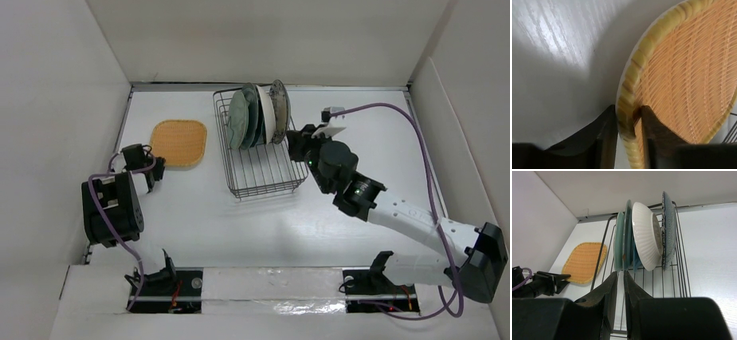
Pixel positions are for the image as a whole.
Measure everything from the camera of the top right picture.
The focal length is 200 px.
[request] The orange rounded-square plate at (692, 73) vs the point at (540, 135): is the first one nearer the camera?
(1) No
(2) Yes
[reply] 1
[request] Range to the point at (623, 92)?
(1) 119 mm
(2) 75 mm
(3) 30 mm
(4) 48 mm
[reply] 1
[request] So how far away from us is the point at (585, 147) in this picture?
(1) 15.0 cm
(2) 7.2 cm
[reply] 2
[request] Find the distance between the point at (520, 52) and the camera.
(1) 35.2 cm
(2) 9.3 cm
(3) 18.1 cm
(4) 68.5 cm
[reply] 2
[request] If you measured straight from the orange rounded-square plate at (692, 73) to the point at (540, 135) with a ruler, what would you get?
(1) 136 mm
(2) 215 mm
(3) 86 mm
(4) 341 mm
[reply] 1
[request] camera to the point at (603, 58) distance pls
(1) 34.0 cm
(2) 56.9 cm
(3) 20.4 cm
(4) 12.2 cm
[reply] 4
